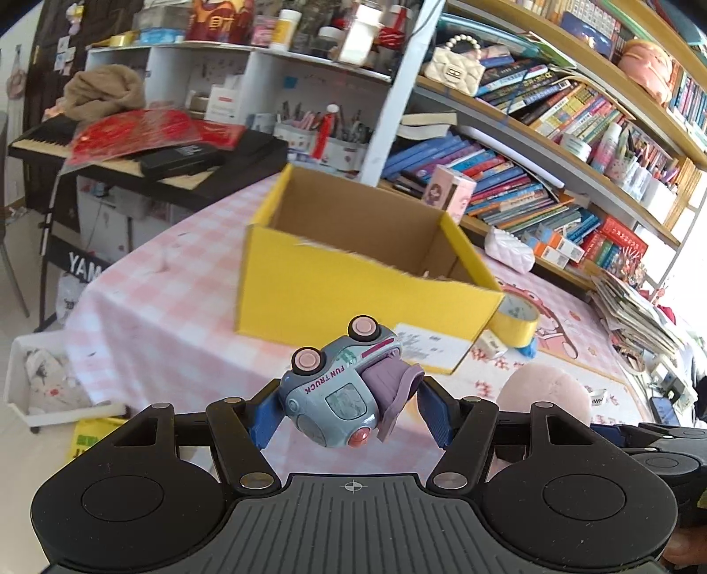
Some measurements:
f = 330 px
Of the point at (587, 134) and the point at (151, 267), the one farther from the camera is the point at (587, 134).
The depth at the point at (270, 95) is 851 mm.
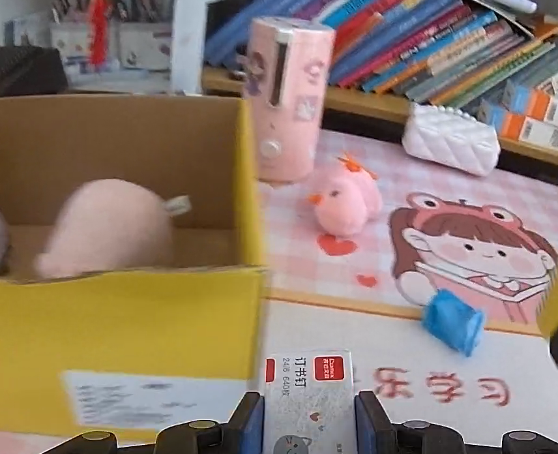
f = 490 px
Of the point at (47, 0) and the point at (554, 154), the one farther from the camera is the point at (47, 0).
The depth at the point at (113, 325) is 188 mm.
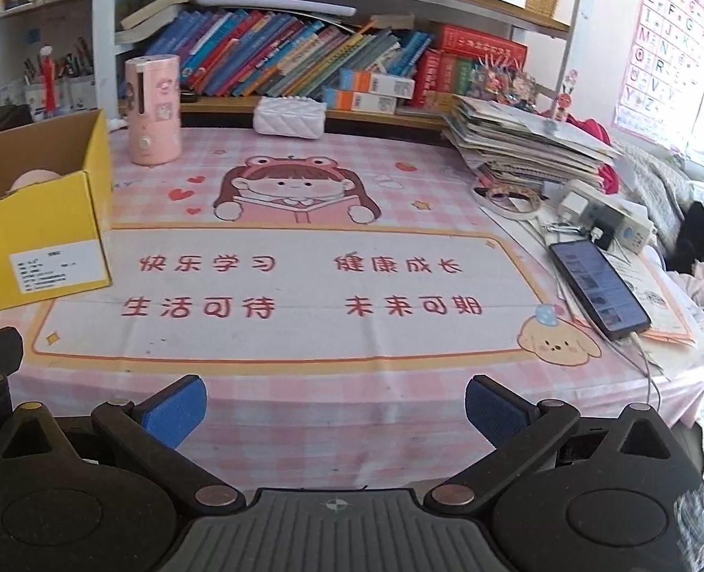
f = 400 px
Of the point at (110, 220) and the point at (605, 117), the one farther from the camera is the point at (605, 117).
The depth at the point at (651, 261) is 509 mm.
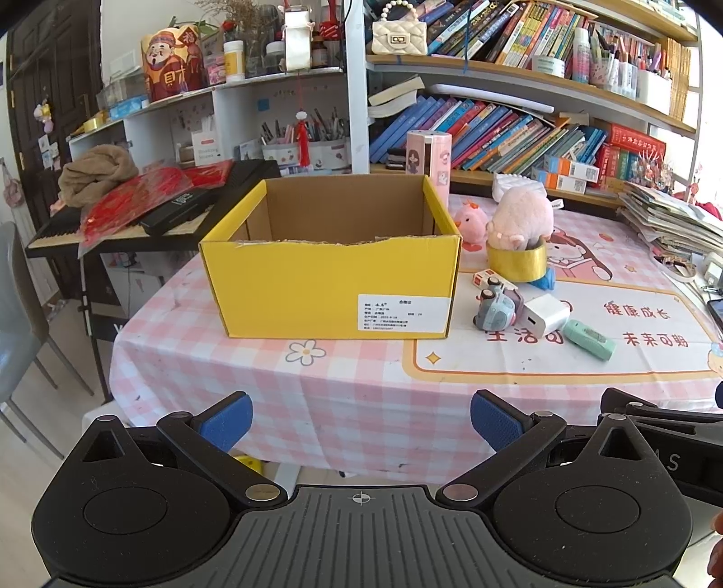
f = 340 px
Of the point at (132, 552) and the point at (636, 298), the one farther from the camera is the point at (636, 298).
The depth at the point at (197, 333) is 360 mm.
